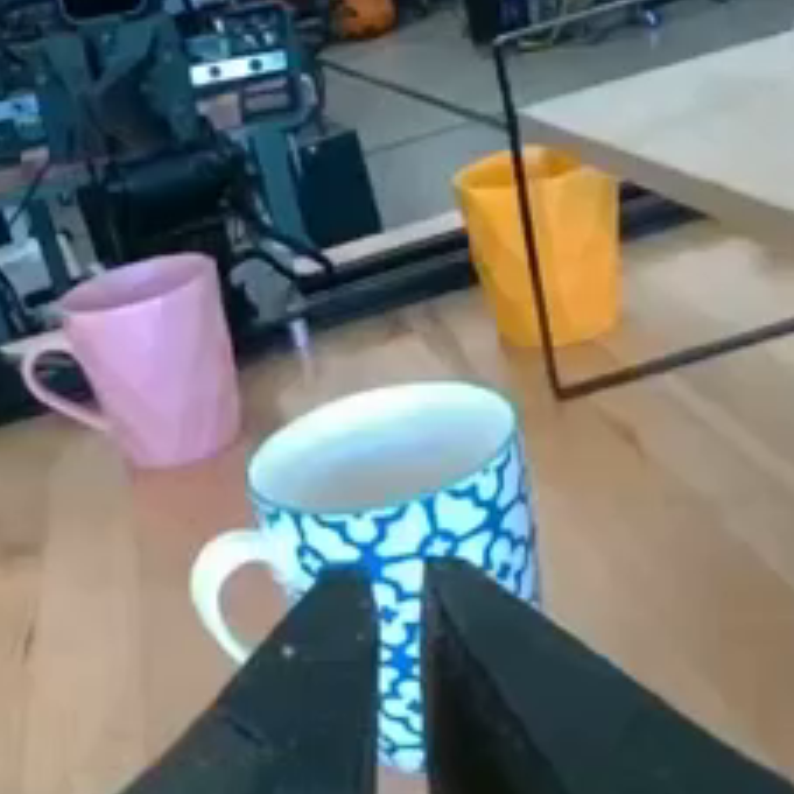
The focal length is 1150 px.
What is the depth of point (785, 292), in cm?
63.3
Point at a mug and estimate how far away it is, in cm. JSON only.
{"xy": [145, 309], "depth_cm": 58.7}
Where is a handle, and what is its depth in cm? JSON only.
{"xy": [43, 344], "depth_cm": 62.9}
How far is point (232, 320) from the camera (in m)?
0.762
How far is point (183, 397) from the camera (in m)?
0.613
